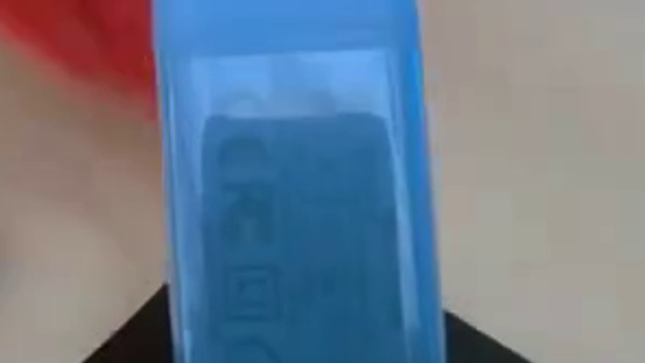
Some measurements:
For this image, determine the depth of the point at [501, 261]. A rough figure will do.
Around 199 millimetres.
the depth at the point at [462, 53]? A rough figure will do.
Around 217 millimetres.
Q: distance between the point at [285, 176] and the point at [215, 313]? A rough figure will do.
Around 16 millimetres.
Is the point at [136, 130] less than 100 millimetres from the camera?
No.
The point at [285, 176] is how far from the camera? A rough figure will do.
Around 73 millimetres.
